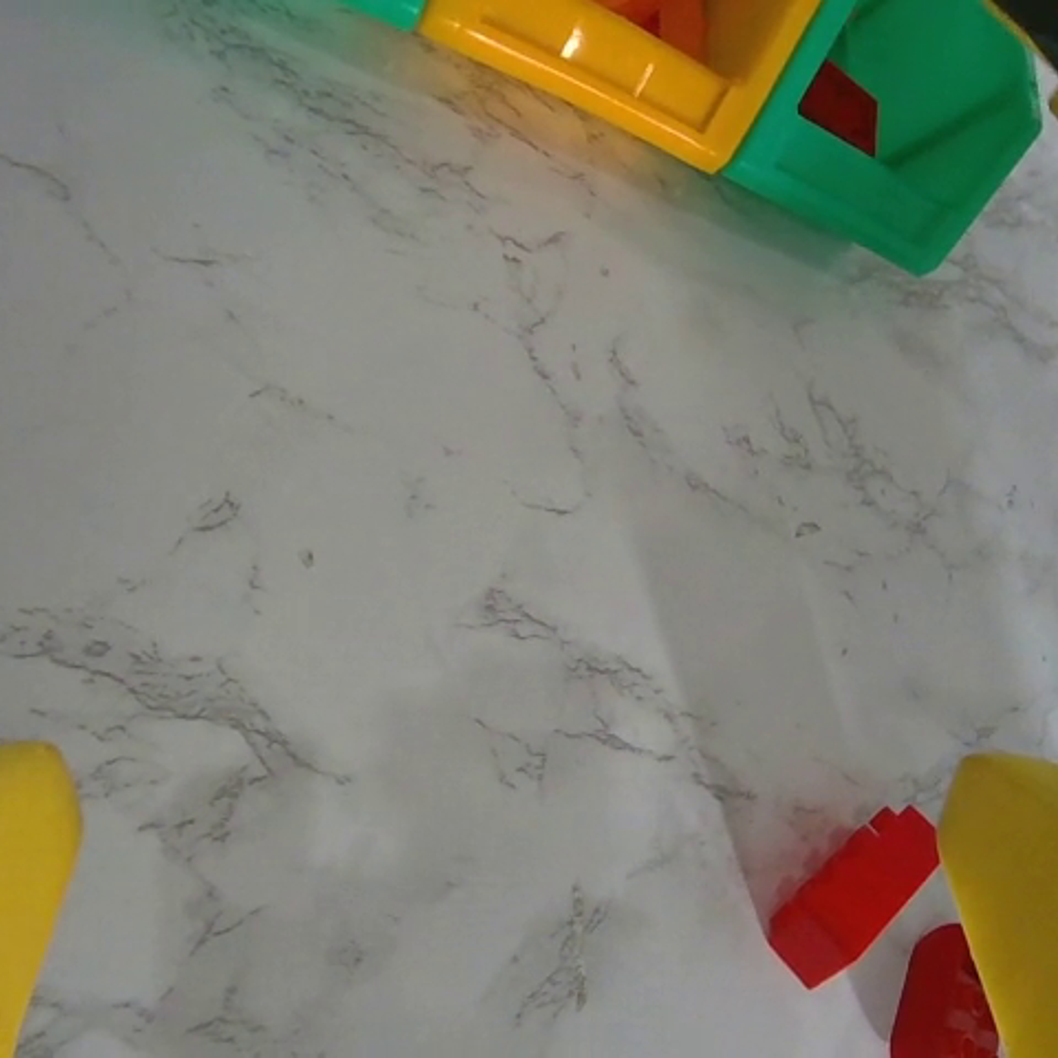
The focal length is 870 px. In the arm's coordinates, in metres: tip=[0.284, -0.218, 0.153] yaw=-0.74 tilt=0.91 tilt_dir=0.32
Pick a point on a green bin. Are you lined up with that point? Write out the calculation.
Green bin: pixel (951, 78)
Going straight down, the gripper lands at: (206, 758)
Offset right in the image ≈ 0.268 m
Offset up in the image ≈ 0.281 m
Image right, in the arm's axes = (cos(yaw), sin(yaw)) = (cos(-0.74), sin(-0.74)) = (0.738, -0.674)
Image up, in the arm's axes = (-sin(yaw), cos(yaw)) = (0.674, 0.738)
Move = offset right × image right + offset up × image up = 0.268 × (0.738, -0.674) + 0.281 × (0.674, 0.738) = (0.387, 0.027) m
Goal = tip + move = (0.284, -0.218) + (0.387, 0.027) = (0.671, -0.191) m
Length of the move = √(0.387² + 0.027²) = 0.388 m
Lined up (within 0.02 m)? 0.388 ≥ 0.02, so no
